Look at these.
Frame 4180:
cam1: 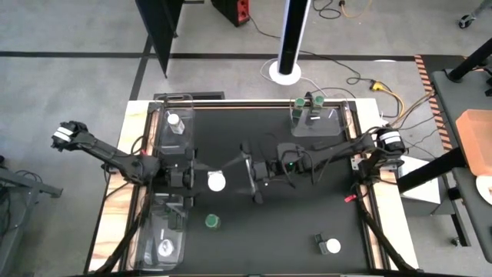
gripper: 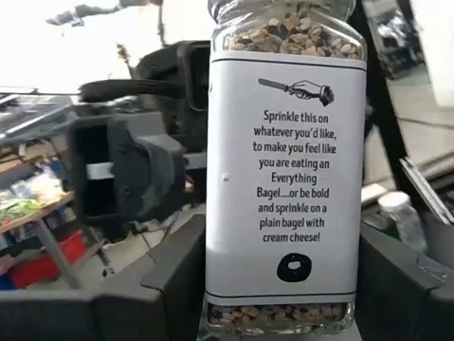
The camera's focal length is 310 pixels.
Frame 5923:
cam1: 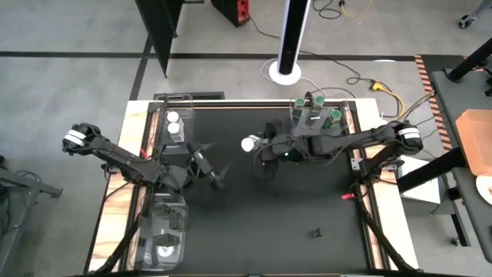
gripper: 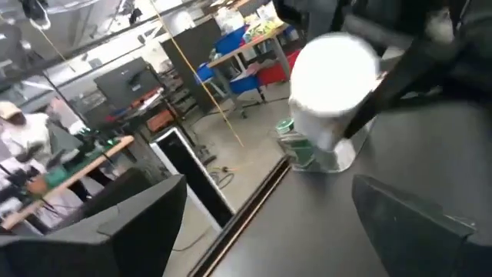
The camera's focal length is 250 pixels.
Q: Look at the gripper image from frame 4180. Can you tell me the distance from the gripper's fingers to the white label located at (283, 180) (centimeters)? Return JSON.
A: {"estimate_cm": 3.7}
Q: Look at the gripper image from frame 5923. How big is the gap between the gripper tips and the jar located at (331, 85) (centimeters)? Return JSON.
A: {"estimate_cm": 7.6}
